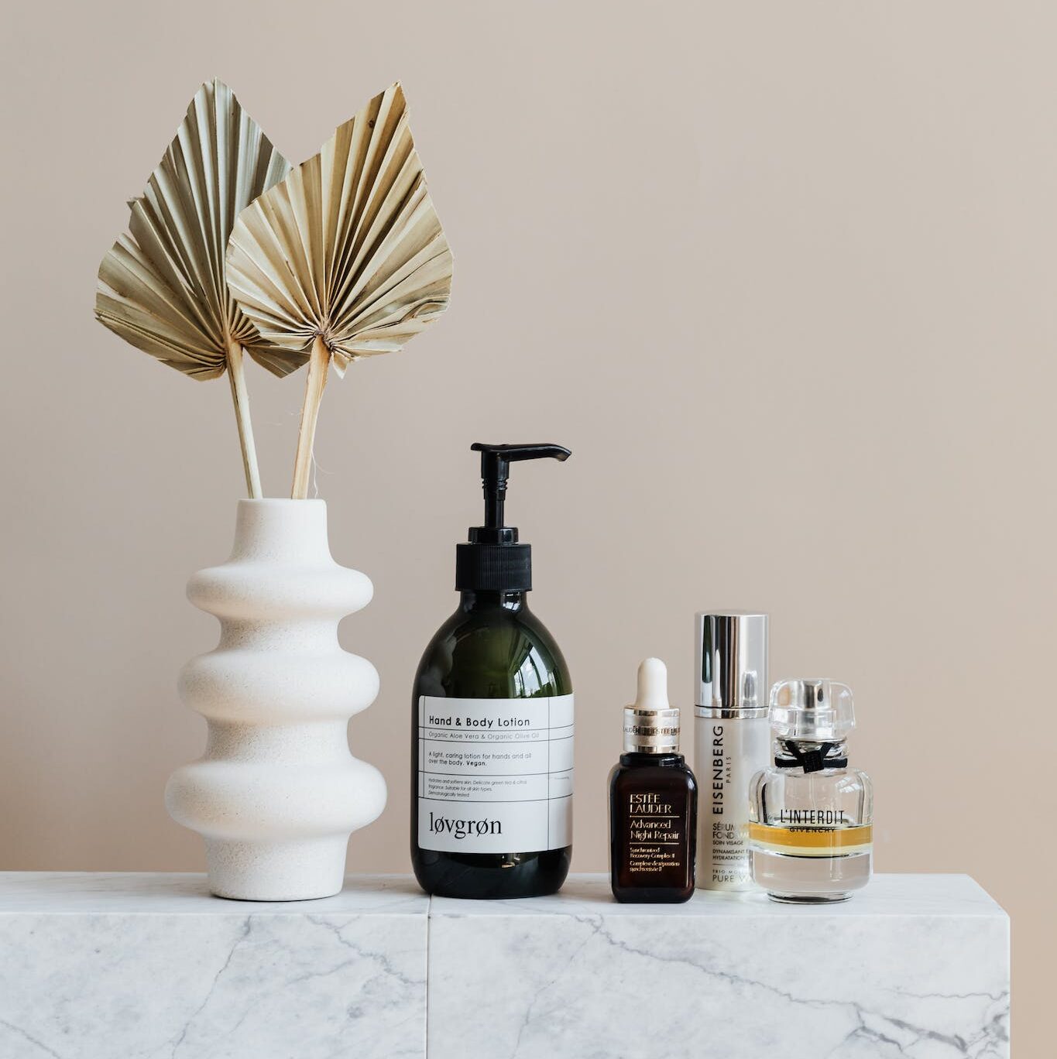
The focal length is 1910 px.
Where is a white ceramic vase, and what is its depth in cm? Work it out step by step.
Location: (276, 713)
Endpoints: (273, 900), (283, 500)
Apparent size = √((283 − 273)² + (900 − 500)²) = 400 px
Actual size ≈ 16.5 cm
Depth = focal length × actual size / apparent size = 1910 × 16.5 / 400 = 78.8 cm
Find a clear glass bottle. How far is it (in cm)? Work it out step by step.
Location: (811, 800)
Endpoints: (811, 903), (812, 679)
Apparent size = √((812 − 811)² + (903 − 679)²) = 224 px
Actual size ≈ 9.3 cm
Depth = focal length × actual size / apparent size = 1910 × 9.3 / 224 = 79.3 cm
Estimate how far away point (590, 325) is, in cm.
96.0
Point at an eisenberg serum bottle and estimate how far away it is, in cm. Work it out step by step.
Location: (728, 740)
Endpoints: (722, 889), (734, 611)
Apparent size = √((734 − 722)² + (889 − 611)²) = 278 px
Actual size ≈ 11.9 cm
Depth = focal length × actual size / apparent size = 1910 × 11.9 / 278 = 81.8 cm
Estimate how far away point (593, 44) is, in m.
0.96
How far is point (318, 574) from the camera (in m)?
0.79
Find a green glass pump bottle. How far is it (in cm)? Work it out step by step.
Location: (490, 724)
Endpoints: (487, 895), (500, 447)
Apparent size = √((500 − 487)² + (895 − 447)²) = 448 px
Actual size ≈ 18.8 cm
Depth = focal length × actual size / apparent size = 1910 × 18.8 / 448 = 80.2 cm
